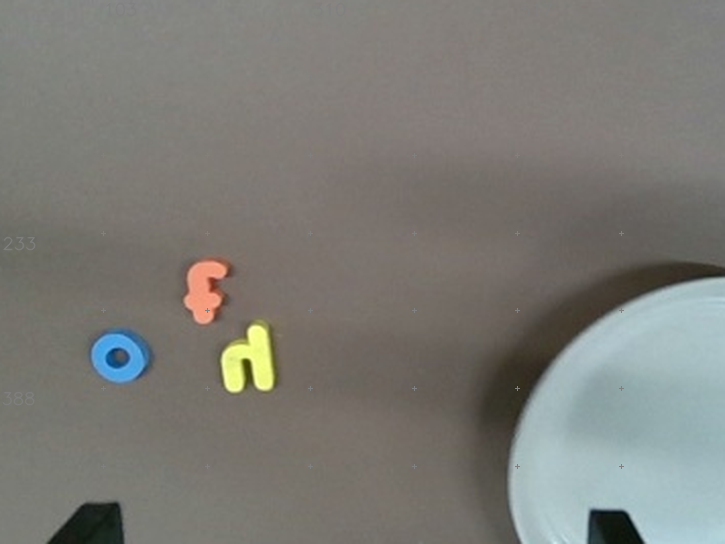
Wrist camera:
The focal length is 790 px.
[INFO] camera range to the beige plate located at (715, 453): 39 centimetres
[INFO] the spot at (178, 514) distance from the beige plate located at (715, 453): 28 centimetres
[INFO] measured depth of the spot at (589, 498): 40 centimetres
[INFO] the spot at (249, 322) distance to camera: 38 centimetres
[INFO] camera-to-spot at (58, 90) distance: 35 centimetres
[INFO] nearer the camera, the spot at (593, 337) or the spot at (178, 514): the spot at (593, 337)
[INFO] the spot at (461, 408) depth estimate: 39 centimetres
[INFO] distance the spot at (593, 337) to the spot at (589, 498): 9 centimetres
